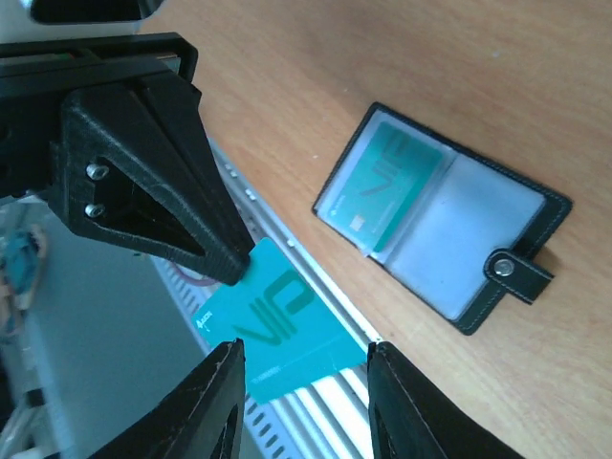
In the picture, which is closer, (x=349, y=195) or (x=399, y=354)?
(x=399, y=354)

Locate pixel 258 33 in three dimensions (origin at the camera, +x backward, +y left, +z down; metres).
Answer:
(-0.382, 0.046, -0.197)

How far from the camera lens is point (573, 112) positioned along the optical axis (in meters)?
0.219

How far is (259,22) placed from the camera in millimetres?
382

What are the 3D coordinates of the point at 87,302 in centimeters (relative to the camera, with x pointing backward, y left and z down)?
(-55.7, 32.2, 11.3)

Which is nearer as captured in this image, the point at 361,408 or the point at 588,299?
the point at 588,299

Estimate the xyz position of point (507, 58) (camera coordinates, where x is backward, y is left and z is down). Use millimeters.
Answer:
(-242, -133, -109)

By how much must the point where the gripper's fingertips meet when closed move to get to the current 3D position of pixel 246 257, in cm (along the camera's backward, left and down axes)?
(-4.1, 2.1, -2.3)

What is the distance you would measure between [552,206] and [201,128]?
0.201 metres

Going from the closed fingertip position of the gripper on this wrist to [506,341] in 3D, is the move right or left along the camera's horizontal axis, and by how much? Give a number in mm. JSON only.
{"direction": "right", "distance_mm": 127}

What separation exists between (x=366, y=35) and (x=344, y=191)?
13.1 cm

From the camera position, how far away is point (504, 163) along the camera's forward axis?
24.0 cm

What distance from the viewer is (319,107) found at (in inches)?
13.02

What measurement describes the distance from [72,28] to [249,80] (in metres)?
0.273

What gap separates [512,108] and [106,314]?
534 millimetres

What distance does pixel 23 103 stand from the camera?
0.359ft

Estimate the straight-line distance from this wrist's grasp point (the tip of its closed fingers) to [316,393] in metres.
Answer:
0.244

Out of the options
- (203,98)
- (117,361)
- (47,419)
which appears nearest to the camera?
(203,98)

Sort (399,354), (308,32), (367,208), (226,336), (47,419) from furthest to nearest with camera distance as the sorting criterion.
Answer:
(47,419)
(308,32)
(367,208)
(226,336)
(399,354)

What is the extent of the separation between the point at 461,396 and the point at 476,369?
0.021m

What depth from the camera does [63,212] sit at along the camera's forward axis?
0.150 metres

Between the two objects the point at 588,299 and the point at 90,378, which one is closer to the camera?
the point at 588,299

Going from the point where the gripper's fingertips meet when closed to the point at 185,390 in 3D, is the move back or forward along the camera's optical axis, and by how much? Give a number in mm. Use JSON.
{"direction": "back", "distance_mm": 28}

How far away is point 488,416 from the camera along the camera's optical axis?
0.237 meters

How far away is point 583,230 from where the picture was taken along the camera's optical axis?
213mm

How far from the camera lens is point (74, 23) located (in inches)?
4.87

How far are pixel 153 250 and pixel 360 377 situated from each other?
21.2 centimetres
